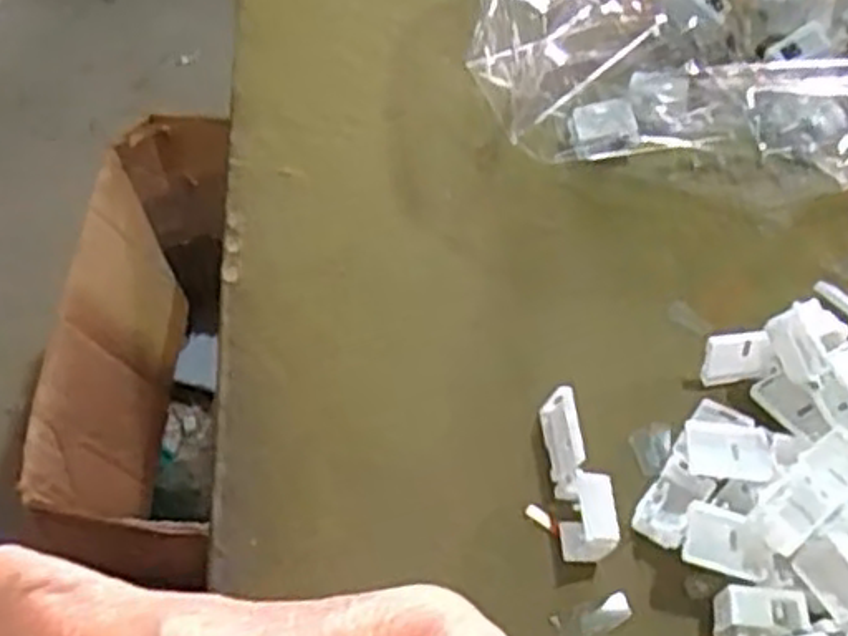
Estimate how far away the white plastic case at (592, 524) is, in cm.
32.1
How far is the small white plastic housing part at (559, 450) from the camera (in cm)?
33.5
